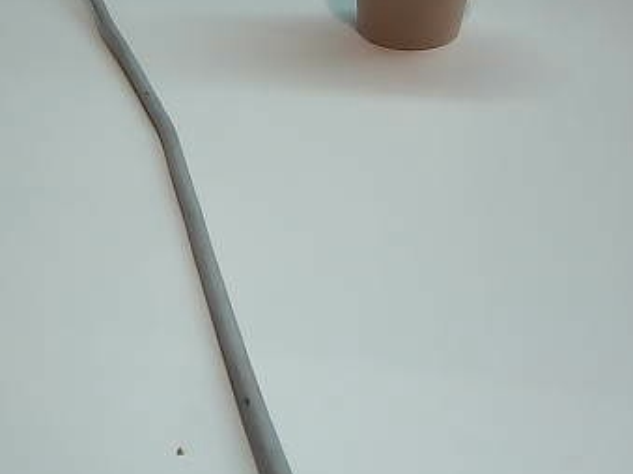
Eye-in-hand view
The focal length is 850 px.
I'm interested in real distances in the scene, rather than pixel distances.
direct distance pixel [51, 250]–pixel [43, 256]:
0.4cm
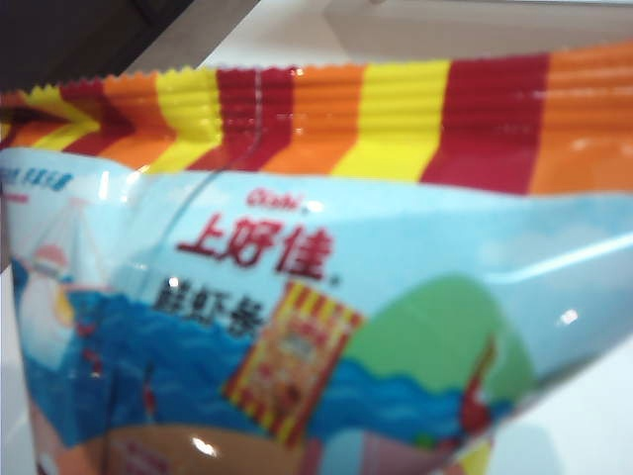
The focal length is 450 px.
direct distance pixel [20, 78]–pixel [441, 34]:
232.2cm
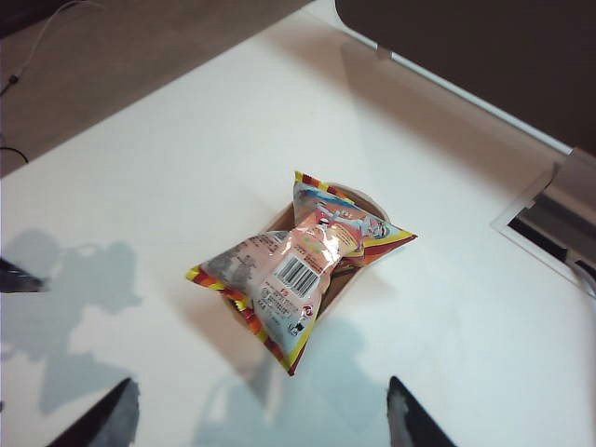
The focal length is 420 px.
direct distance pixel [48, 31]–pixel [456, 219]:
244.9cm
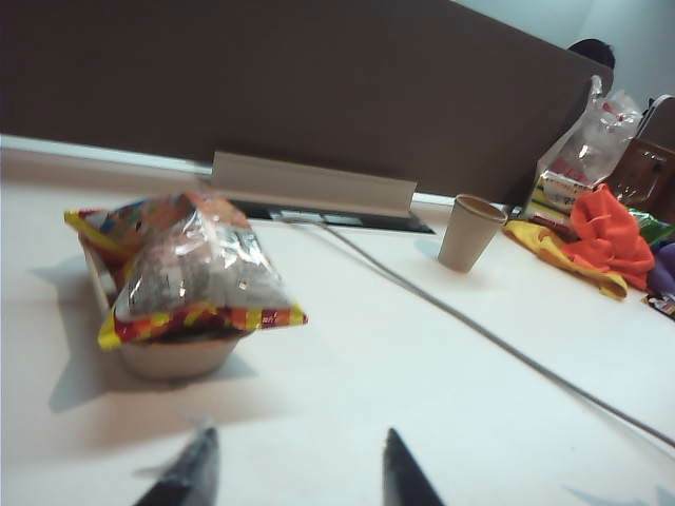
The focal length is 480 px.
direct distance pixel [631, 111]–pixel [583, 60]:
15.6cm
